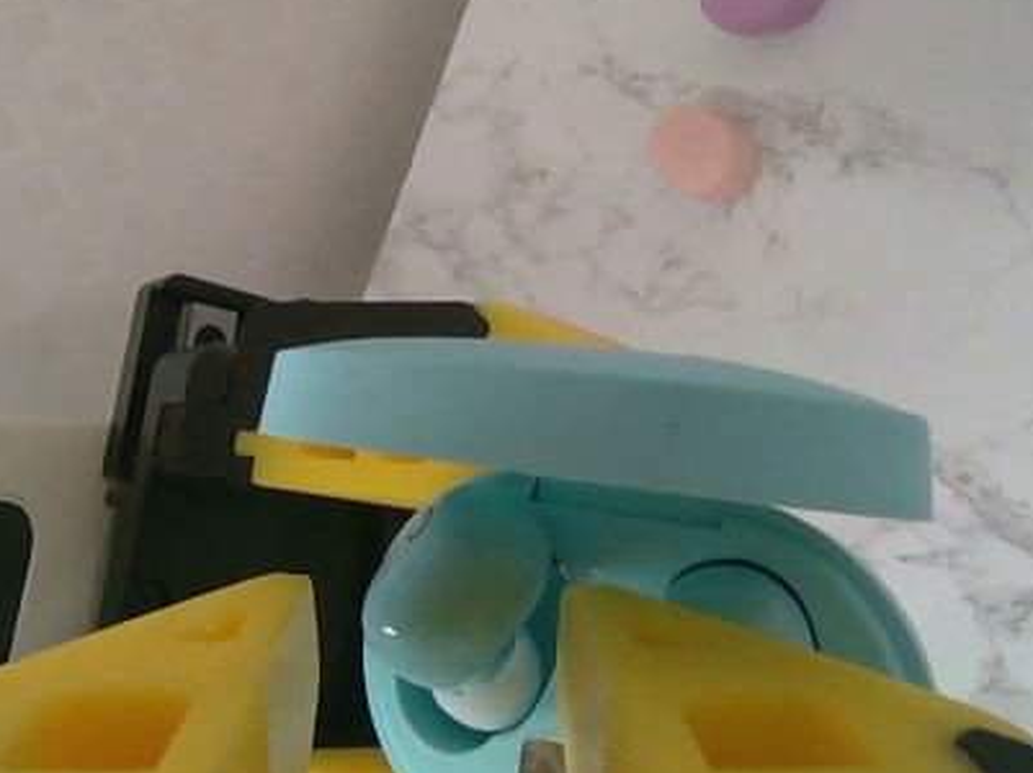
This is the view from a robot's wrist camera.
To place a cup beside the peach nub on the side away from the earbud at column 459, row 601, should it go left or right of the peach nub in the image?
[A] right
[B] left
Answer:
A
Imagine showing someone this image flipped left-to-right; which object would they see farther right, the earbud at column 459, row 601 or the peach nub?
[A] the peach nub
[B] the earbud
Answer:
B
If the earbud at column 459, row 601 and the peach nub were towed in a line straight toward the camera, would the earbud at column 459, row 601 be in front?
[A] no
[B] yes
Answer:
B
